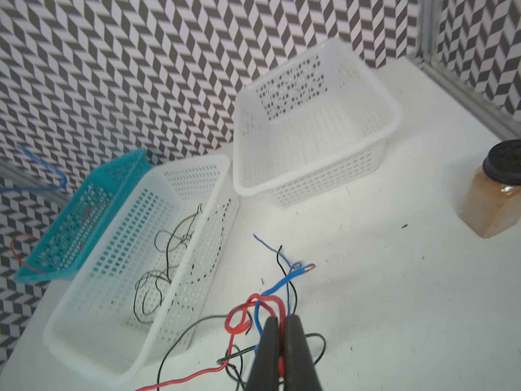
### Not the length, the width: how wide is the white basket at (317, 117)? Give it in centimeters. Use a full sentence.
The span of the white basket at (317, 117) from edge to edge is 26.5cm.

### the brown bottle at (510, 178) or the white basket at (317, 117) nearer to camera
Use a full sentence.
Looking at the brown bottle at (510, 178) and the white basket at (317, 117), the camera sits closer to the brown bottle.

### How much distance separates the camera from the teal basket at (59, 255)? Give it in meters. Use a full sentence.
The camera sees the teal basket at (59, 255) at a depth of 0.592m.

